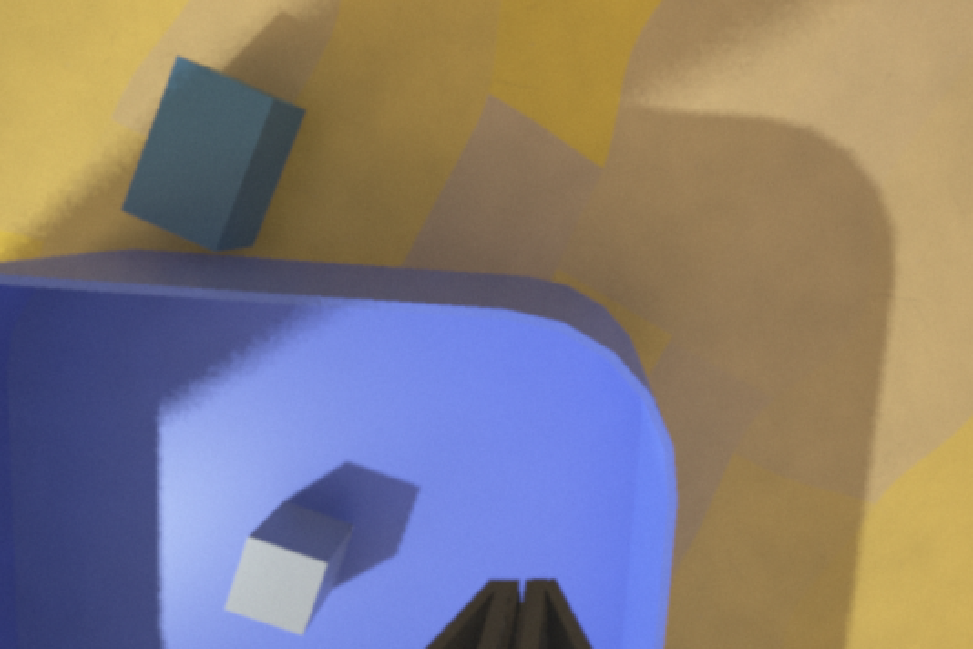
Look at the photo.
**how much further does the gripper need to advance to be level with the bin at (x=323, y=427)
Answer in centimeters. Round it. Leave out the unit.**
14

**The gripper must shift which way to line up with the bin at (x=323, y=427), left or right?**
left

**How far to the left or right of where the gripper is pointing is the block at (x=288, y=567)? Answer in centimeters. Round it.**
9 left

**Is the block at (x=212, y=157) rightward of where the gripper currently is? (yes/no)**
No

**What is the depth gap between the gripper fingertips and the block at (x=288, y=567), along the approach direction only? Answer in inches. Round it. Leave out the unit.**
4

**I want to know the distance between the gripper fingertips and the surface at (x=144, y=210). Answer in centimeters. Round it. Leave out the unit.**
18

